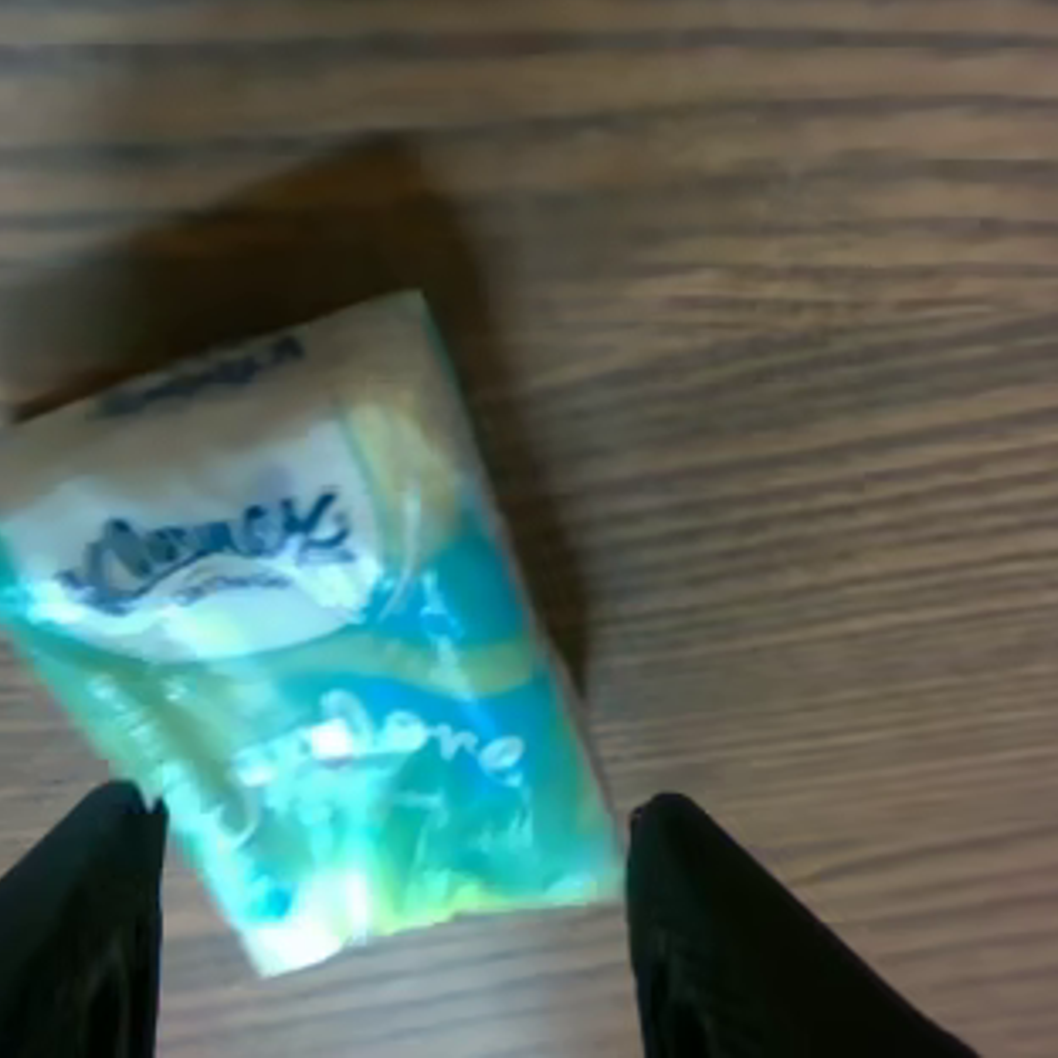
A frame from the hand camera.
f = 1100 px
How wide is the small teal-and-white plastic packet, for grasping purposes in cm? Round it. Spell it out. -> five centimetres
